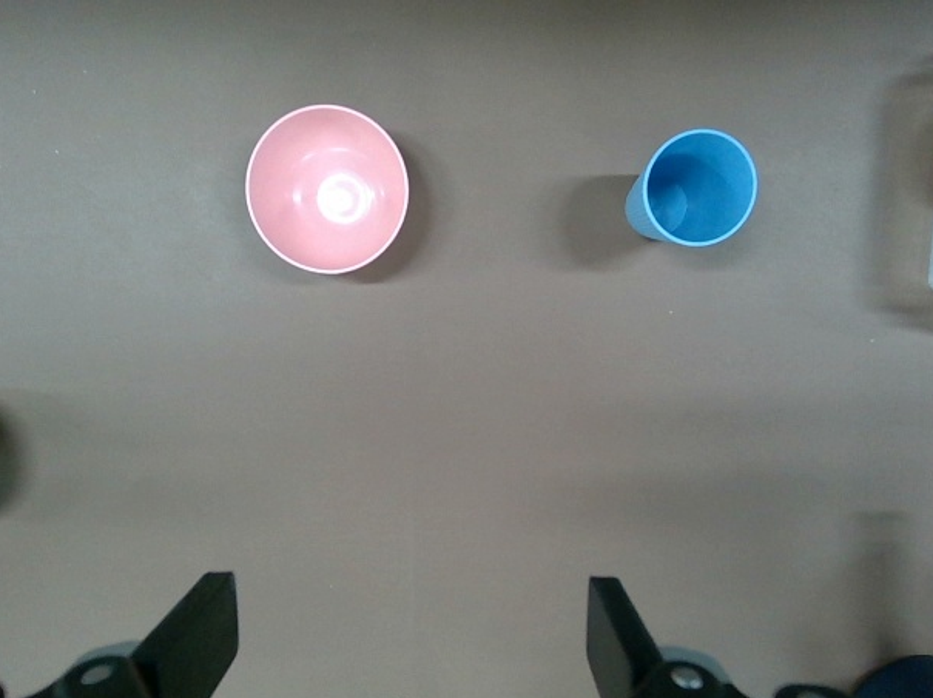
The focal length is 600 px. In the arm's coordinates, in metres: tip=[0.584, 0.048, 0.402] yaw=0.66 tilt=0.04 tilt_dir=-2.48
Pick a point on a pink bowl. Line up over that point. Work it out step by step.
Pink bowl: pixel (327, 177)
Where the gripper would land: (458, 385)
Gap right in the picture ≈ -0.114 m
Gap up in the picture ≈ 0.190 m
Picture right, in the arm's axes = (cos(yaw), sin(yaw)) = (cos(0.66), sin(0.66)) = (0.790, 0.613)
Picture up, in the arm's axes = (-sin(yaw), cos(yaw)) = (-0.613, 0.790)
Move = gap right · picture right + gap up · picture up = -0.114 · (0.790, 0.613) + 0.190 · (-0.613, 0.790) = (-0.207, 0.080) m
New position = tip + move = (0.584, 0.048) + (-0.207, 0.080) = (0.377, 0.128) m
Distance to move = √((-0.207)² + 0.080²) = 0.222 m
Already lined up (within 0.02 m)? 0.222 ≥ 0.02, so no
